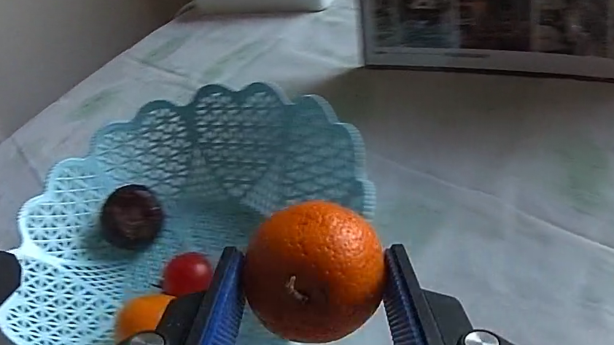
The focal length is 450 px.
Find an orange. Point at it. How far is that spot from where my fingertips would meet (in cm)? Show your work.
Where the fingertips would meet: pixel (316, 267), depth ≈ 12.9 cm
Orange: pixel (311, 279), depth ≈ 10.3 cm
Forward = object depth − fingertip depth = 10.3 − 12.9 = -2.6 cm
Right of the fingertips ≈ -0.1 cm
Down from the fingertips ≈ -0.4 cm
Distance = √(forward² + right² + down²) = √((-2.6)² + (-0.1)² + (-0.4)²) = 2.6 cm
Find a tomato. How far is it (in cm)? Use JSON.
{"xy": [186, 273], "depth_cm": 21.6}
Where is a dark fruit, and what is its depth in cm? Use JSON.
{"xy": [129, 216], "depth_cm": 25.8}
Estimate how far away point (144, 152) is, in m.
0.30
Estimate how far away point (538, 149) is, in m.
0.27
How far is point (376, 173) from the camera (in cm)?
28.4
